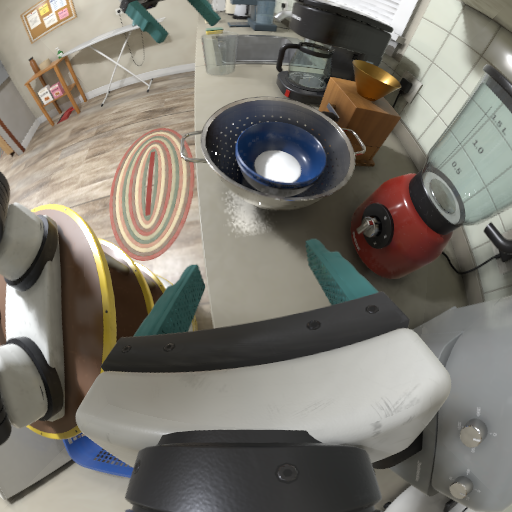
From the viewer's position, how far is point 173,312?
0.393 feet

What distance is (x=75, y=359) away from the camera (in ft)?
0.912

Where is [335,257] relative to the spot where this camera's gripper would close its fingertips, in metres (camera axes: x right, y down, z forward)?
(0.053, -0.007, -0.052)

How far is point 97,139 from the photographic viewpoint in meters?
1.567

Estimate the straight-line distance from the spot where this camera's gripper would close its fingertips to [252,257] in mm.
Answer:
176

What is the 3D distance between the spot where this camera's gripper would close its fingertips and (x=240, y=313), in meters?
0.168

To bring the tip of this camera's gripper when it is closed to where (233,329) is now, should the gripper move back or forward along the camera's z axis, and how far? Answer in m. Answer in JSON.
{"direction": "back", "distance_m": 0.112}

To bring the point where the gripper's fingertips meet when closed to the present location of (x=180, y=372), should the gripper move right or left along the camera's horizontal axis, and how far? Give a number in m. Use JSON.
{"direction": "left", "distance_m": 0.021}

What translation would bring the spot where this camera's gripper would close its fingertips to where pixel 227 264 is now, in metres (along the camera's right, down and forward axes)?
(-0.044, 0.006, 0.169)

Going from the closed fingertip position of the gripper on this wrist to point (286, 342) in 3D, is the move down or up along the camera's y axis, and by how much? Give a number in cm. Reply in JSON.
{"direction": "down", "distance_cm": 1.8}

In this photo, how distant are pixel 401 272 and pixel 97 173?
208.7 cm

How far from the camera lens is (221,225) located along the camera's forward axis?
1.230 feet

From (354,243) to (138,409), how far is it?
1.289 feet

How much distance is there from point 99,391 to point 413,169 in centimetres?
73.0

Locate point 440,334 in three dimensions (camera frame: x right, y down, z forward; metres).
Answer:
(0.254, 0.108, 0.212)

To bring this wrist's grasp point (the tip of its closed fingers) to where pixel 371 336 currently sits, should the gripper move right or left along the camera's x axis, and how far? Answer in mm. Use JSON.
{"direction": "right", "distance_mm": 36}

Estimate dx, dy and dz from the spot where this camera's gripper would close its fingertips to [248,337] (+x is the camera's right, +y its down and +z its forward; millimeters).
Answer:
(0, 19, -118)

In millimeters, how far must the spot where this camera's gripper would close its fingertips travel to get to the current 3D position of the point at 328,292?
75

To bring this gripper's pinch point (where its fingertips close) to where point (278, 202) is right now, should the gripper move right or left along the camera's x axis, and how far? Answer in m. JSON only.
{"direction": "right", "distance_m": 0.032}

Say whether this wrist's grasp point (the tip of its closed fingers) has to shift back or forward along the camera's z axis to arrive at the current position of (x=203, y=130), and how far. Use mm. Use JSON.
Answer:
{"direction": "forward", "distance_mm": 103}
